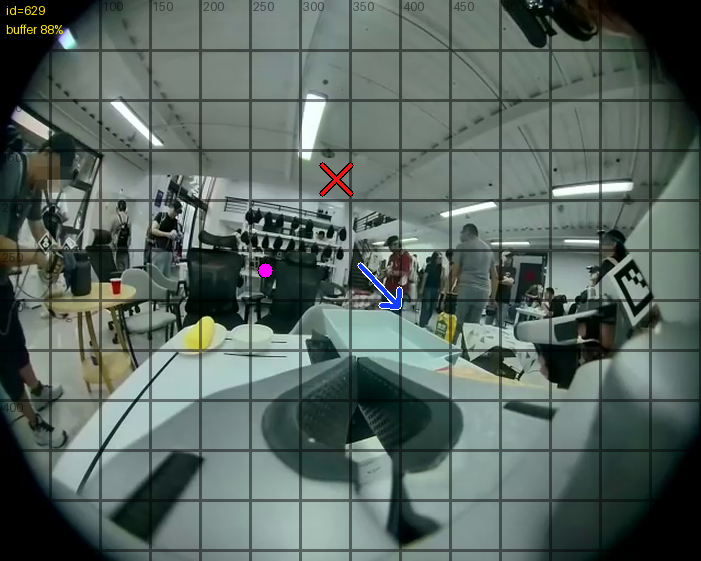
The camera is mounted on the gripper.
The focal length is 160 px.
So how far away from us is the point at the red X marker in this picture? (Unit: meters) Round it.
Estimated at 3.2m.
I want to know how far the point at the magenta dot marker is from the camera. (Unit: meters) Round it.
About 2.4m from the camera.
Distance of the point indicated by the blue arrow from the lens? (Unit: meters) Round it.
Close to 2.3m.
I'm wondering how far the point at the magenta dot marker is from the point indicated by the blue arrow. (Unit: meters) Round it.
Roughly 2.1m.
